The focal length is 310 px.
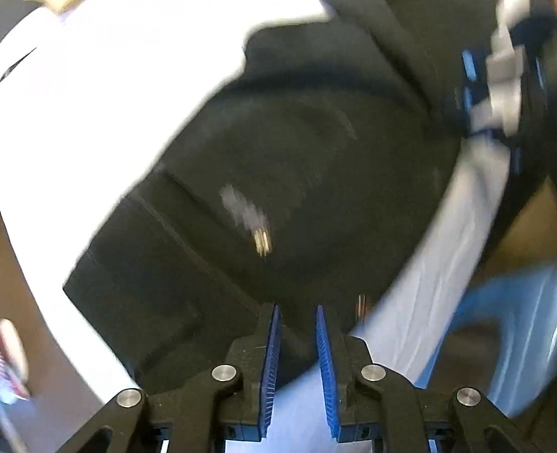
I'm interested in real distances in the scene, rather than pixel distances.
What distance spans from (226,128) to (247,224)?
0.320 feet

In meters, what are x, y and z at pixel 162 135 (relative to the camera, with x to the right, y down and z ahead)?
(-0.140, -0.109, 0.347)

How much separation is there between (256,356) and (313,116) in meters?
0.21

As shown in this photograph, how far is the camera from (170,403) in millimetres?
68

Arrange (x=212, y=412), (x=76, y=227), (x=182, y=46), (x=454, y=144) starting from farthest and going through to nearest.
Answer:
(x=182, y=46) > (x=76, y=227) > (x=454, y=144) > (x=212, y=412)

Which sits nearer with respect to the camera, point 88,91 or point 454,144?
point 454,144

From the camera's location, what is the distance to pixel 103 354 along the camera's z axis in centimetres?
23.9

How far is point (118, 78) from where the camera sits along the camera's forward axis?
17.73 inches

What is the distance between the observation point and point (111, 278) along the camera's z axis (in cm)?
19.9

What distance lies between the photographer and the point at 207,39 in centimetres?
44.6

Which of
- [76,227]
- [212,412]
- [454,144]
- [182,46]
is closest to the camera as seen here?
[212,412]

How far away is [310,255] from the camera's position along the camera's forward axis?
7.77 inches

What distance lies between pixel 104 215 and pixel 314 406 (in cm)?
28.1

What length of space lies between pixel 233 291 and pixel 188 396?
12.0 cm

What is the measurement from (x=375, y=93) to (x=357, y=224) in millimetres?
125

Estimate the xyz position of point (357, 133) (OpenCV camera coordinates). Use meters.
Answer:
(0.061, -0.073, 0.232)

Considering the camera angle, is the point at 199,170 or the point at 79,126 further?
the point at 79,126

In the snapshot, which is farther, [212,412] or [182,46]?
[182,46]

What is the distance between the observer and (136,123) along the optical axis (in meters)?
0.37

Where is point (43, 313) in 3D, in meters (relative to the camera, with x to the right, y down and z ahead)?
(-0.266, 0.093, 0.270)

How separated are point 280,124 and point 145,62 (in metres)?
0.37

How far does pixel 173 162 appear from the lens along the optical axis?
244 millimetres

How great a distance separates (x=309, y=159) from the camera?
0.746 ft
